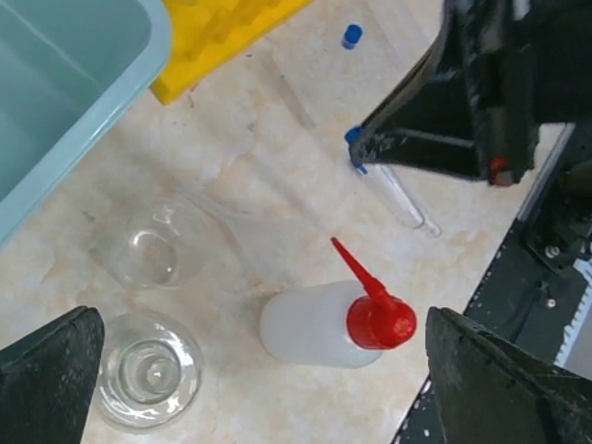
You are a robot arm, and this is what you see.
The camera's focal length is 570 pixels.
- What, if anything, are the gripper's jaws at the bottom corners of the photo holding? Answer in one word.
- Nothing
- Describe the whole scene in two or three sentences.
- Several pieces of what looks like lab equipment sit on a light, mottled tabletop, including clear round containers, clear tubes and a white bottle with a red top. A light blue bin and a yellow object are near the upper left. A black mechanical arm reaches in from the upper right, and dark gripper jaws show at the lower corners.
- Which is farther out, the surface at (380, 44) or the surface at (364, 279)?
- The surface at (380, 44)
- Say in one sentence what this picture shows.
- A robot's-eye view of a tabletop with clear containers, tubes with blue caps, a white bottle with a red nozzle and a light blue bin, with black robotic parts around the edges.
